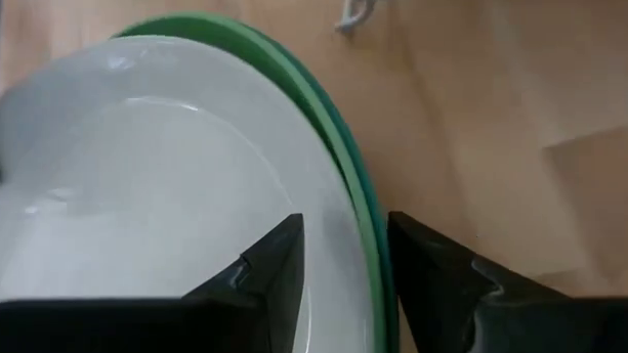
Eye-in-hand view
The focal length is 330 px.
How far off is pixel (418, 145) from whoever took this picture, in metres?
0.175

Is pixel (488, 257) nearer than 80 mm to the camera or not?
no

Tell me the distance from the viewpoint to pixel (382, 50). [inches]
7.7

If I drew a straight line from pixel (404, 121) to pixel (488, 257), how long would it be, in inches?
3.1

